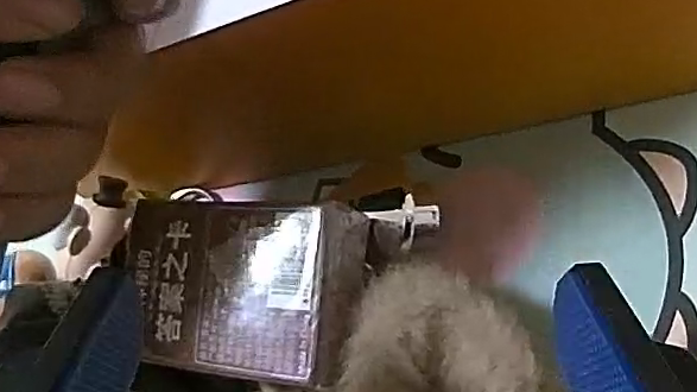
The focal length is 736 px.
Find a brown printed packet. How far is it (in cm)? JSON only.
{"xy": [241, 291], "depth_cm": 16.4}
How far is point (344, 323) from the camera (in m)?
0.157
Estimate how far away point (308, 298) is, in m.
0.155
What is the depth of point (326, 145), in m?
0.212
